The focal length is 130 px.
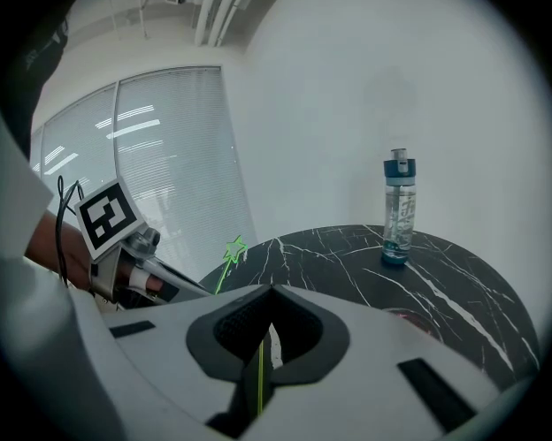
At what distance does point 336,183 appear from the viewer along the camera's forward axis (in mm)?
654

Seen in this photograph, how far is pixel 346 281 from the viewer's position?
260mm

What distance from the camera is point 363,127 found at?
461 millimetres

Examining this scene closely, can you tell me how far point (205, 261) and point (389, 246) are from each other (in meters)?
1.416

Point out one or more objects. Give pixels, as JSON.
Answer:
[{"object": "green star", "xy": [233, 250]}, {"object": "teal cap", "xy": [399, 169]}]

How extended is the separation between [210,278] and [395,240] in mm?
498

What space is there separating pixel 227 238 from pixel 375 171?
1.299 meters

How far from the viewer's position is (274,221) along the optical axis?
1.151 m

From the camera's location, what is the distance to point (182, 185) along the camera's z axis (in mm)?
1028

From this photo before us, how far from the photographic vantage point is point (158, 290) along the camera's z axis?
101mm

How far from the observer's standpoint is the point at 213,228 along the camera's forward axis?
1223 millimetres

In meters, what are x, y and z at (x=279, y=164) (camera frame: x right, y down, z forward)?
(0.022, -0.396, 0.907)

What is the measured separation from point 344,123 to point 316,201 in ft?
1.482

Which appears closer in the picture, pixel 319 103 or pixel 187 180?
pixel 319 103

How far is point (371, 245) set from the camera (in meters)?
0.361

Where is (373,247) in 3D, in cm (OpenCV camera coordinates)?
(29.2, 8.2, 34.4)

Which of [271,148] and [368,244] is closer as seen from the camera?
[368,244]

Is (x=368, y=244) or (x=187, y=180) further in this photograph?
(x=187, y=180)
